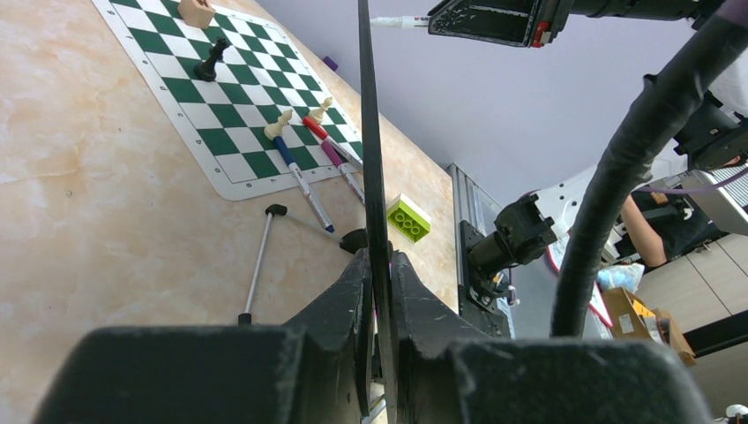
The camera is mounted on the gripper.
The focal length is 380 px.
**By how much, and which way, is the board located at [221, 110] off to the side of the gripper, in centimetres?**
19 cm to the left

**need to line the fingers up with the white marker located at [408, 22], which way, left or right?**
Right

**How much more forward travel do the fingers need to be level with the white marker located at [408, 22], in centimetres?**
25 cm

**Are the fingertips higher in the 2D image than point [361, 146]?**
No

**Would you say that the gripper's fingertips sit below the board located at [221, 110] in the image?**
Yes

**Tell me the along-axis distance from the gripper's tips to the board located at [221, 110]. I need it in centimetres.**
30 cm

